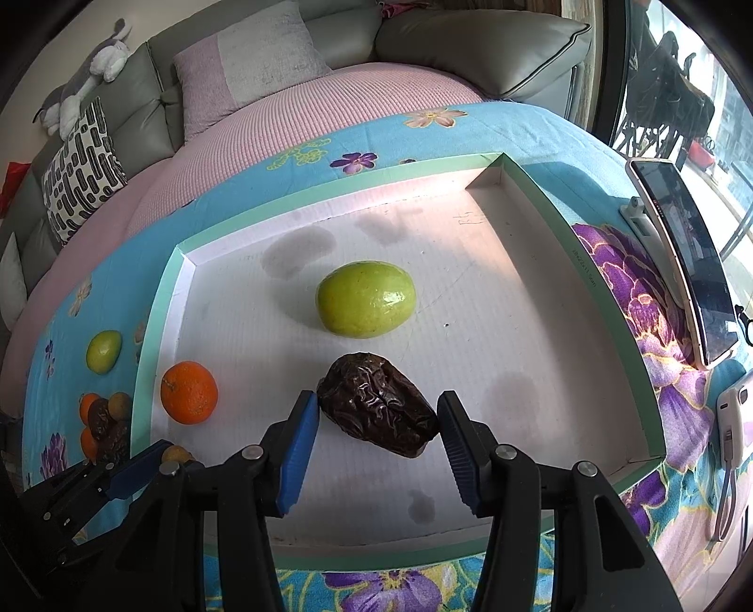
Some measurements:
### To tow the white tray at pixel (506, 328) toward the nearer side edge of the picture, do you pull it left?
No

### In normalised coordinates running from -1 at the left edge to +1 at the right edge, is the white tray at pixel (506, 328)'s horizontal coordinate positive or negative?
Positive

